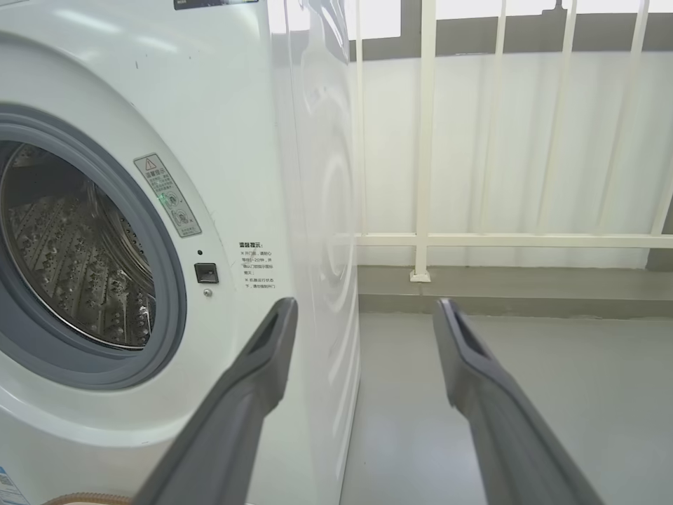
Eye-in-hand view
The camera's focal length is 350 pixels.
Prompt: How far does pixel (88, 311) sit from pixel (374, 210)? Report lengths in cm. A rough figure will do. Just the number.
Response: 84

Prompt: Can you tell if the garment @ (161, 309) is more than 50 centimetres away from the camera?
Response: Not in view

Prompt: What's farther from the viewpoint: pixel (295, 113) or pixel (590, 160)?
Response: pixel (590, 160)

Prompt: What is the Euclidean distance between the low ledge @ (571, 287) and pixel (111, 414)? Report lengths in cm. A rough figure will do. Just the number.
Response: 125

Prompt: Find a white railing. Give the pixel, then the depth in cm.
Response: (424, 140), 101 centimetres

